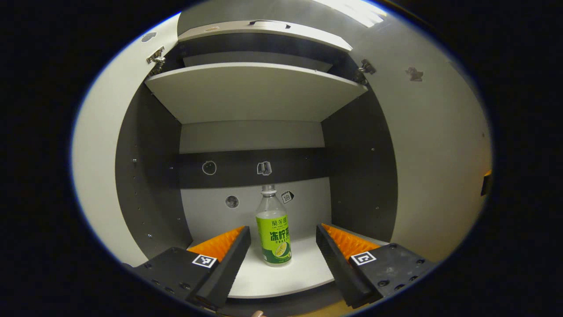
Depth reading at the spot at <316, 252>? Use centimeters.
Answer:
27.6 centimetres
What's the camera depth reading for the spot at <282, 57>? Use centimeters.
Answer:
31.0 centimetres
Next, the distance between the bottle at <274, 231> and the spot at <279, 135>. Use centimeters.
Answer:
31.8 centimetres
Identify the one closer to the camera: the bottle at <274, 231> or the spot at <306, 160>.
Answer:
The bottle at <274, 231>
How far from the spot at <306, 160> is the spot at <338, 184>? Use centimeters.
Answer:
13.6 centimetres
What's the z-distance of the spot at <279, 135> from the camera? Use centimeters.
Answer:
43.9 centimetres
